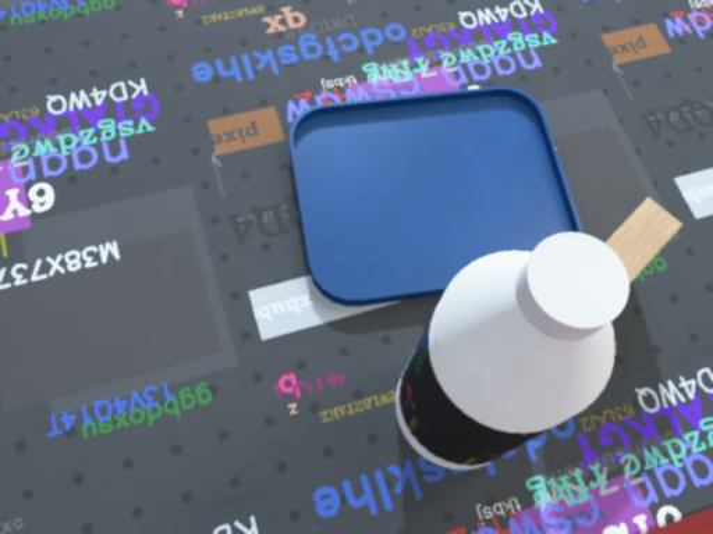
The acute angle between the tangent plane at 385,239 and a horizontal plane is 0°.
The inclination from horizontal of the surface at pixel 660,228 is 0°.
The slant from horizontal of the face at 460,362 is 60°.
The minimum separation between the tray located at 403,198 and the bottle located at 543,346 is 28 mm.
